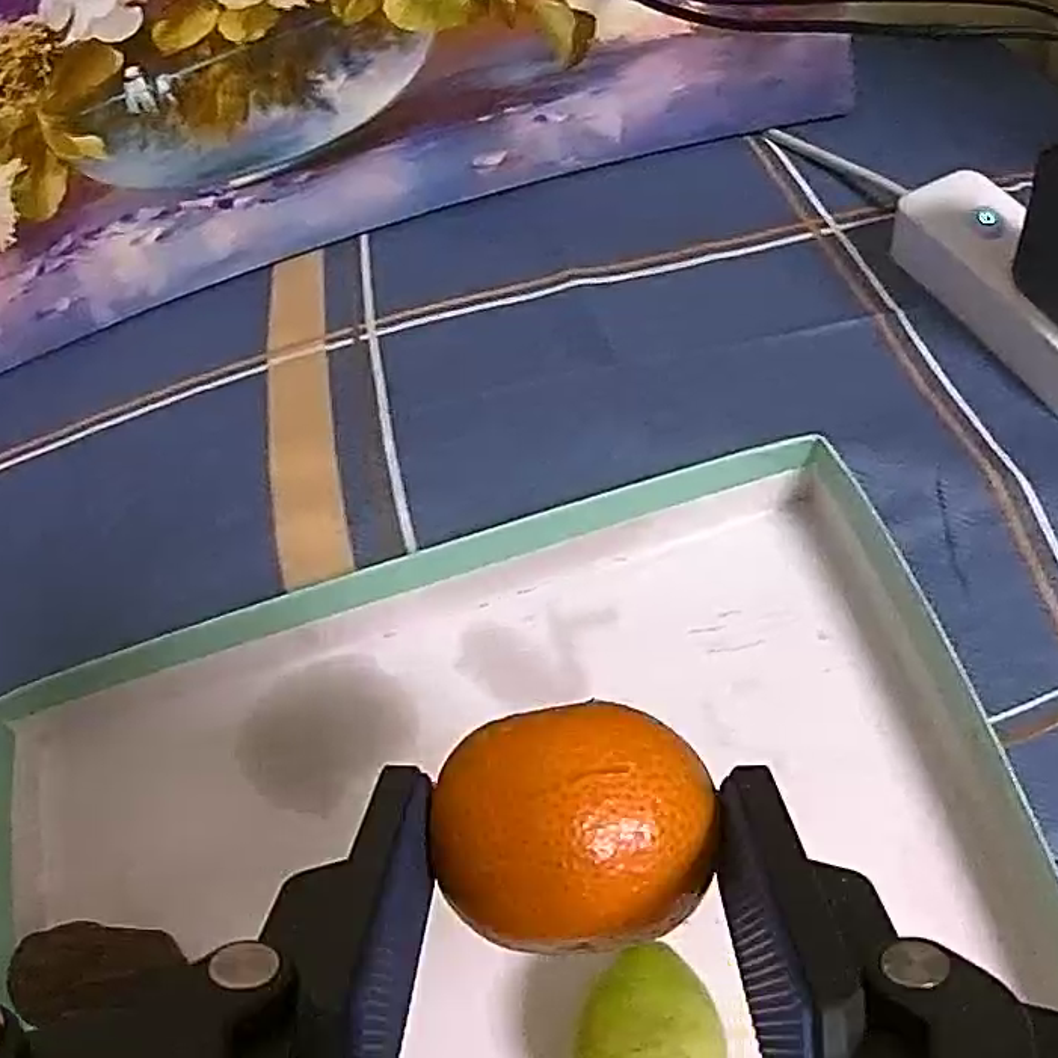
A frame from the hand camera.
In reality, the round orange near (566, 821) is 3.4 centimeters wide.
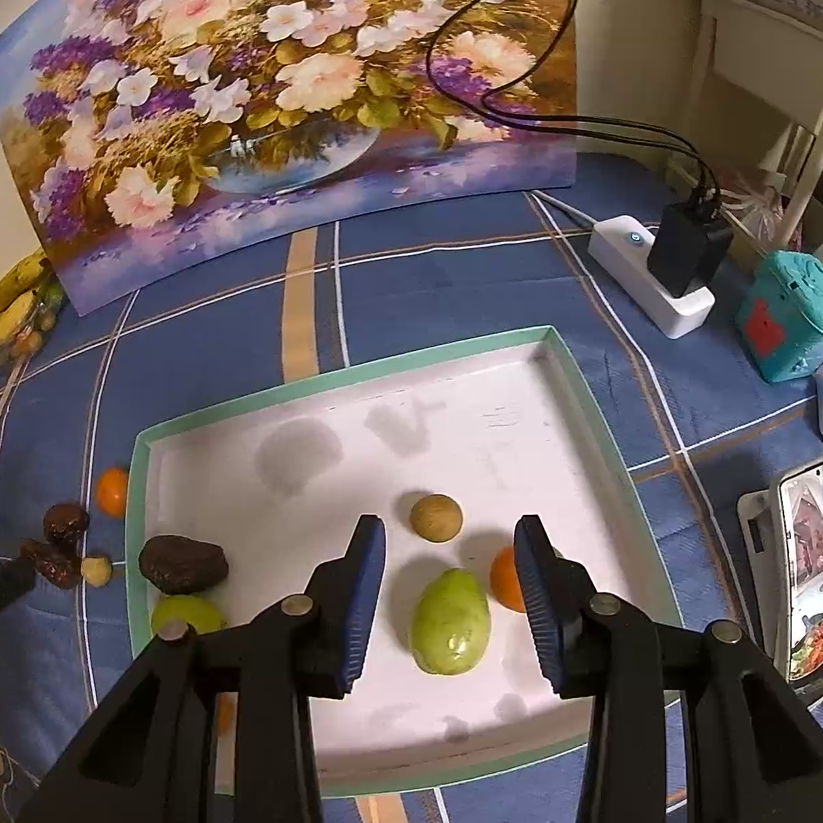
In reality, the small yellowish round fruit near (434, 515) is 2.6 centimeters wide.
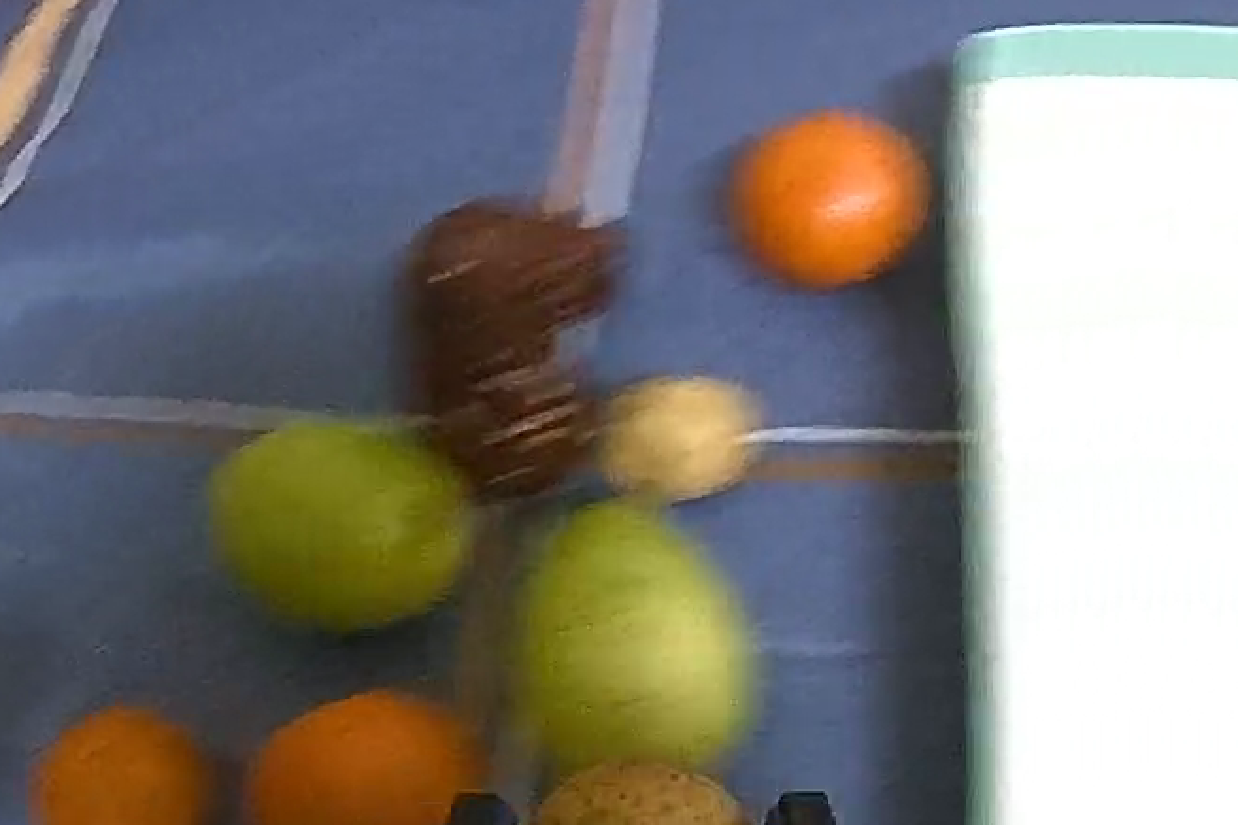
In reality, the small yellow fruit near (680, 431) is 2.6 centimeters wide.
